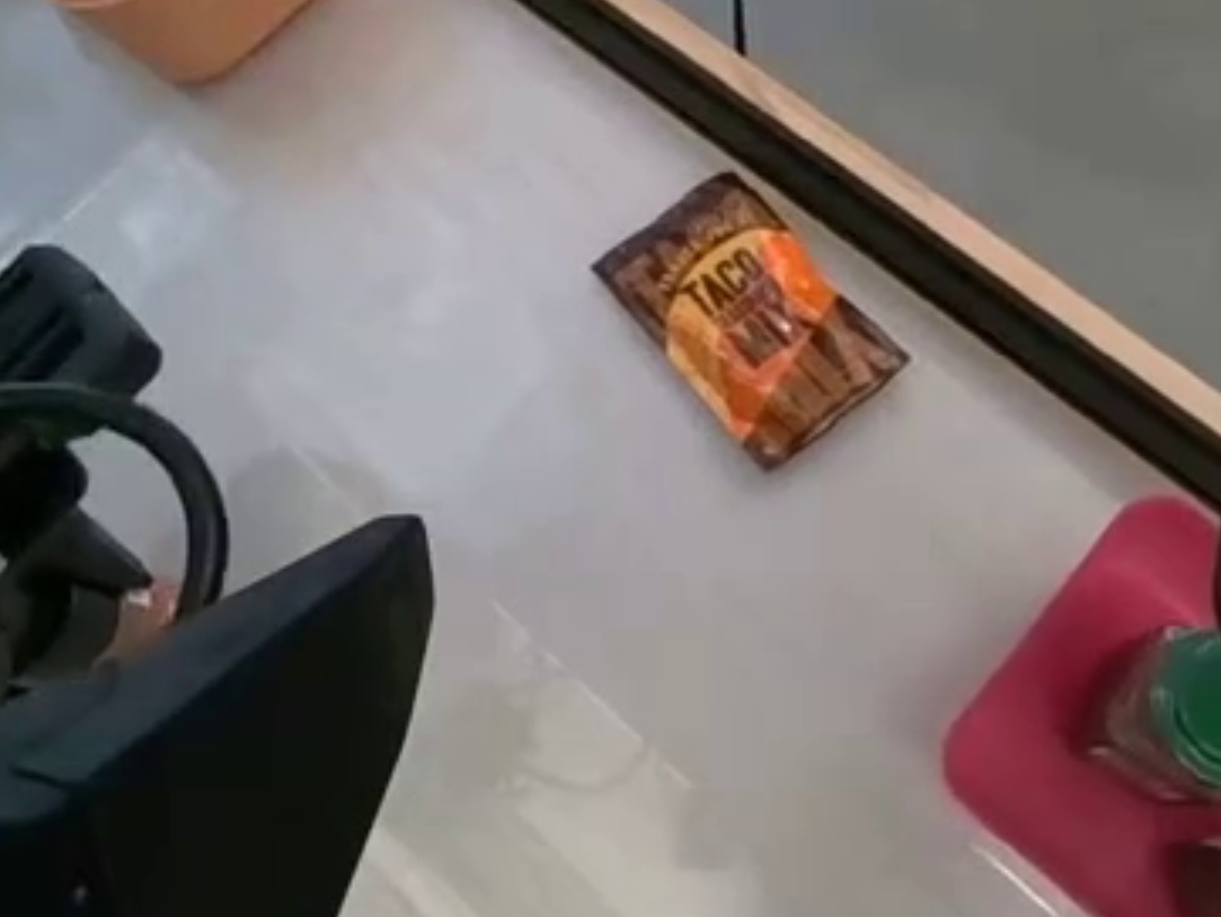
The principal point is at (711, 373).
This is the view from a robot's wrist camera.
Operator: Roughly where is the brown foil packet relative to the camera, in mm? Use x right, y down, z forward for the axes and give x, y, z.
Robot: (22, -6, 453)
